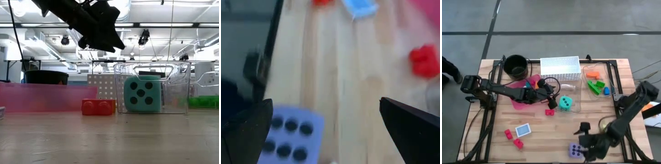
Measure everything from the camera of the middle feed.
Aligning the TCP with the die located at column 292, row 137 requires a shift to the left.
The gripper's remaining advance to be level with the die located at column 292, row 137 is 5.1 cm.
